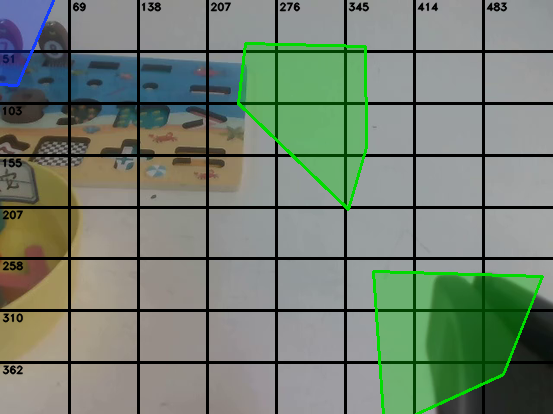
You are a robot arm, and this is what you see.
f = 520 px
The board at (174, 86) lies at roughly 0.46 meters from the camera.
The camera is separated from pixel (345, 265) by 0.31 meters.
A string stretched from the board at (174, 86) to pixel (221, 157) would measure 0.12 meters.
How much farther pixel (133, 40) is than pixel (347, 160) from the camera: 0.15 meters.
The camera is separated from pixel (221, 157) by 0.38 meters.
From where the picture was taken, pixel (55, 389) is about 0.24 meters away.
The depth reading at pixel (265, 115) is 0.44 meters.
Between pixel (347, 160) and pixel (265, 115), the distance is 0.09 meters.
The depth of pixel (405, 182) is 0.37 meters.
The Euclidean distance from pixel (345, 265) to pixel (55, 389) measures 0.17 meters.
